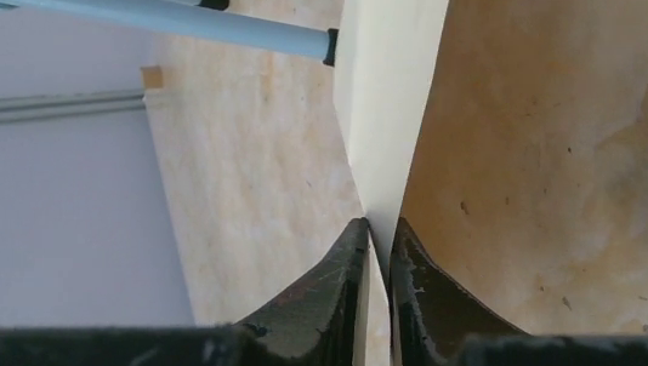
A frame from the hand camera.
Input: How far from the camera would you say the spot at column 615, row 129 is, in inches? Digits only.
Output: 6
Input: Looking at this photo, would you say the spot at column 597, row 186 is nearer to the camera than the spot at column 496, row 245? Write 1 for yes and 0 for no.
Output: 1
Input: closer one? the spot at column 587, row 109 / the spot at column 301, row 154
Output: spot at column 587, row 109
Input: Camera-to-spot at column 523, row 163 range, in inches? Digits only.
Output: 7
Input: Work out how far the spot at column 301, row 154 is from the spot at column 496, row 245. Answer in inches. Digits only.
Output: 7
